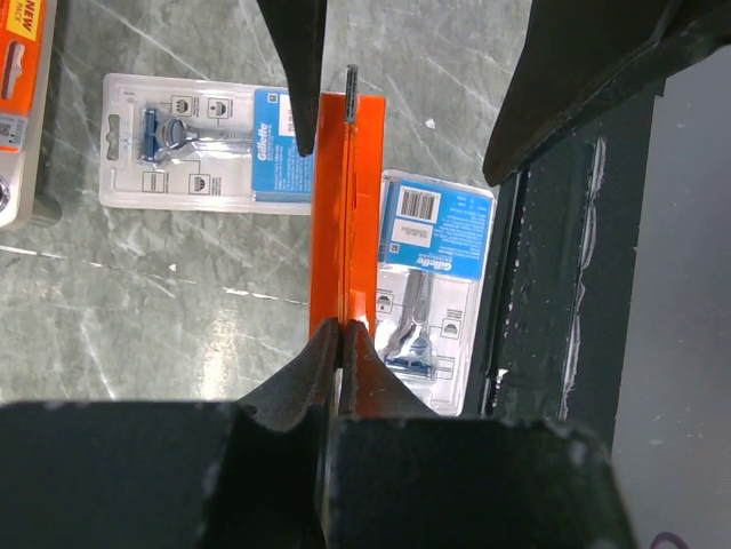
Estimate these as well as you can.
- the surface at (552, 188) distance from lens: 40.0 cm
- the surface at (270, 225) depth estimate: 36.2 cm
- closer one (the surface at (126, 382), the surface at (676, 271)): the surface at (126, 382)
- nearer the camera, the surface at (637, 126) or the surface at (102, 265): the surface at (102, 265)
